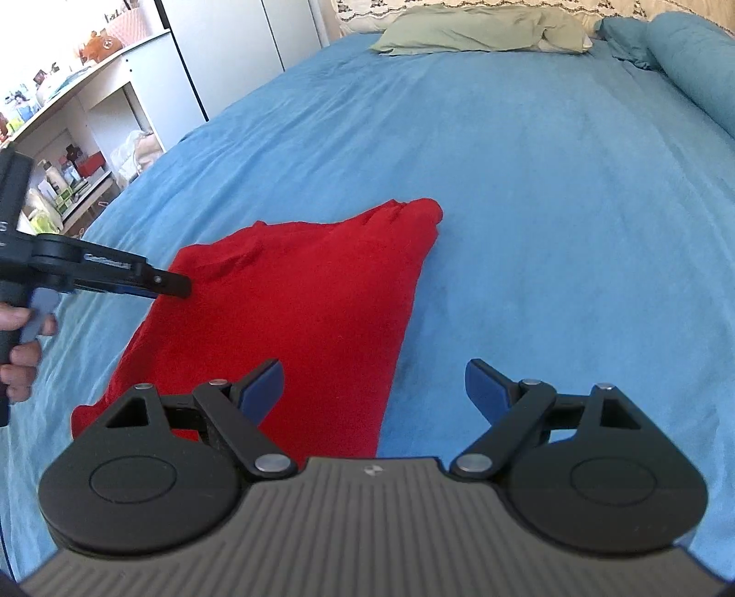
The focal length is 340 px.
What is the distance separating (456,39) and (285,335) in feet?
3.199

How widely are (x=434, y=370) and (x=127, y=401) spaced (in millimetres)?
179

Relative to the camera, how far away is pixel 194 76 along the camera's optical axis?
82.3 cm

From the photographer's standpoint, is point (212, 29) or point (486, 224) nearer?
point (486, 224)

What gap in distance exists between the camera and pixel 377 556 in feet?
0.123

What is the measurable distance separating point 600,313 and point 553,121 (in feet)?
1.238

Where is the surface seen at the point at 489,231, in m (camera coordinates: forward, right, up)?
(0.296, 0.106, 0.056)

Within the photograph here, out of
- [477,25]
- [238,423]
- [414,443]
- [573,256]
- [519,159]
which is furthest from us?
[477,25]

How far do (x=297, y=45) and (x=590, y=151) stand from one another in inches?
57.29

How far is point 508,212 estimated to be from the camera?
31.1 cm

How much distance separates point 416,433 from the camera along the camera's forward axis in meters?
0.187

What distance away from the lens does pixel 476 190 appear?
1.118 feet

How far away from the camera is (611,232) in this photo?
0.265m

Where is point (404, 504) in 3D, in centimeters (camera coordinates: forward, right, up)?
(4.8, 0.5, -3.5)

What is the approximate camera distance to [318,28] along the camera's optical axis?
132.1cm

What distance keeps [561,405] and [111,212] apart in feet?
2.163

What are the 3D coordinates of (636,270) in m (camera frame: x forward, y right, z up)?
(0.229, 0.227, 0.020)

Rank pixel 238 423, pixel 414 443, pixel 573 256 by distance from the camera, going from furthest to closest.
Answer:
1. pixel 573 256
2. pixel 414 443
3. pixel 238 423

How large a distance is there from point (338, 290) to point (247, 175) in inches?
12.23

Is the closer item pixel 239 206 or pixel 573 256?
pixel 573 256

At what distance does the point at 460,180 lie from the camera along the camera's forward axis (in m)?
0.356

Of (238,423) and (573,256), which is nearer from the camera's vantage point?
(238,423)

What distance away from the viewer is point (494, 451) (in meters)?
0.061
